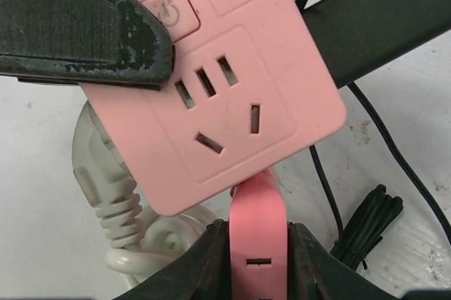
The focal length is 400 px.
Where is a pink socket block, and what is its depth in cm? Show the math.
Pixel: (246, 106)
Opposite edges: (102, 120), (303, 20)
Span in pixels = √((303 − 102)² + (120 − 20)²) = 225 px
True span ≈ 5.9 cm
Distance = focal length × true span ÷ span in pixels = 400 × 5.9 ÷ 225 = 10.5 cm
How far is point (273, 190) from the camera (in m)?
0.12
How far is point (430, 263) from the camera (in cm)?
20.4
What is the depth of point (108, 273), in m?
0.28
